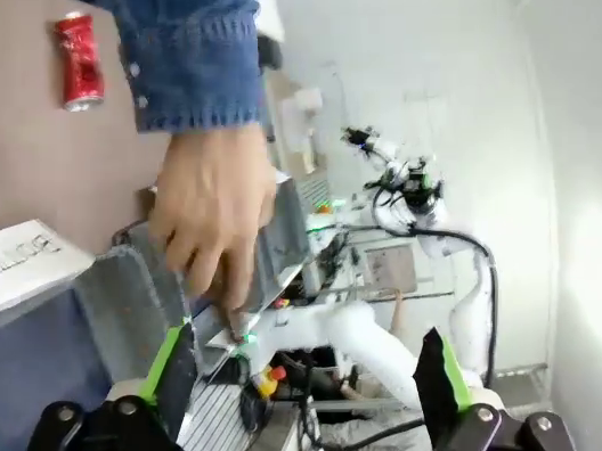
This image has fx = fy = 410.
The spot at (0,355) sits 0.3 m from the camera.
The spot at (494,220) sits 3.5 m from the camera.
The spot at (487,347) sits 1.0 m from the camera.
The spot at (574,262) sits 2.9 m from the camera.
